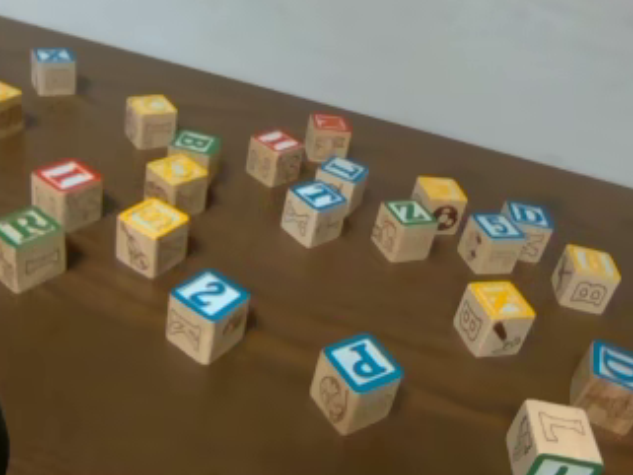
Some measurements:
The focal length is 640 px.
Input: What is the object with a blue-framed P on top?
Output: A wooden alphabet block
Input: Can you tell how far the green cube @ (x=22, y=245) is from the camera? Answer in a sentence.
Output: From the lens, the green cube @ (x=22, y=245) is about 12.8 in away.
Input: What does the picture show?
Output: Wooden letter and number blocks with colored faces are scattered across a dark brown surface, with a pale area behind.
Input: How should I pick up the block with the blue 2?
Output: Grip it gently by two opposite sides and lift straight up.
